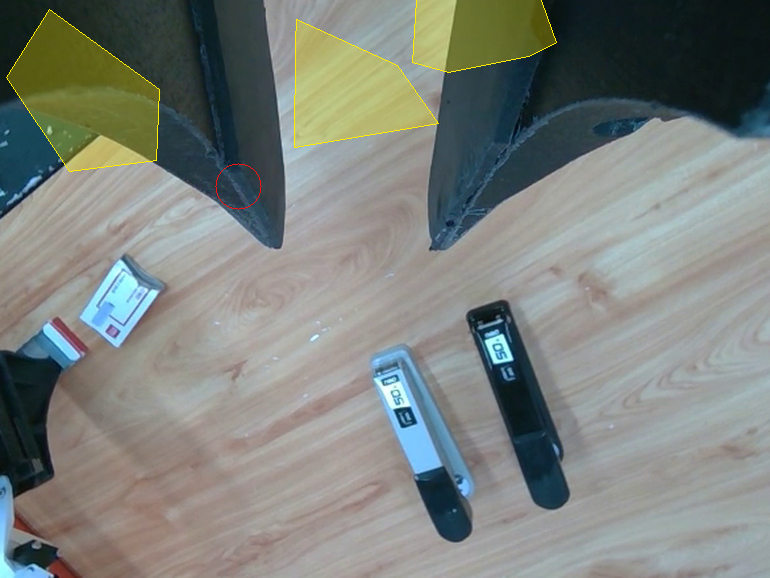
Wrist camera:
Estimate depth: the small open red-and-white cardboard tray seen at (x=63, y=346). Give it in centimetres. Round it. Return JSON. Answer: {"estimate_cm": 47}
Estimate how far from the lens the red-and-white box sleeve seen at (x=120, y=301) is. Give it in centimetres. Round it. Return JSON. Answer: {"estimate_cm": 44}
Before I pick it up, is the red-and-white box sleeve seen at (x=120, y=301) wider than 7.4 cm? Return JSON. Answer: {"estimate": false}
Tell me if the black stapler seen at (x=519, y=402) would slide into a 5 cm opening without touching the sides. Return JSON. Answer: {"estimate": true}
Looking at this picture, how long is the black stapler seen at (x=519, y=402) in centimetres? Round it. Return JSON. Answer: {"estimate_cm": 15}
